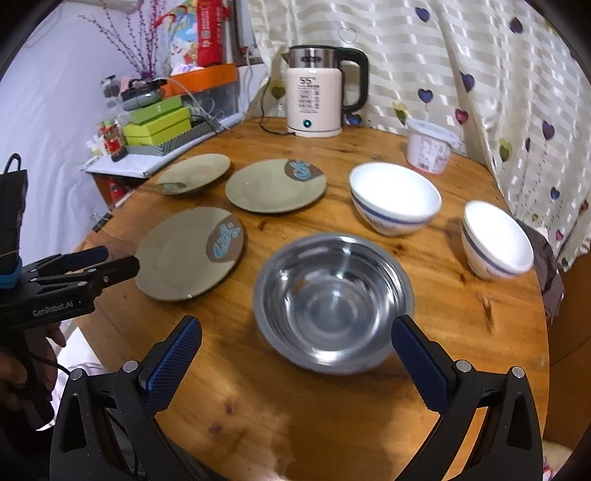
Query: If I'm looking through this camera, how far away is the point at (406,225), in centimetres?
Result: 21.4 cm
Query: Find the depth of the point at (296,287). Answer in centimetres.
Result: 20.7 cm
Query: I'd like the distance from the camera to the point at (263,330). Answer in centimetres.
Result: 15.4 cm
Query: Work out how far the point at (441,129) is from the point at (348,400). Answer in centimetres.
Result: 50.1 cm
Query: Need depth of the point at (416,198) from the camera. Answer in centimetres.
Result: 25.4 cm
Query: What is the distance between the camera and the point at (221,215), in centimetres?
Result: 28.9 cm
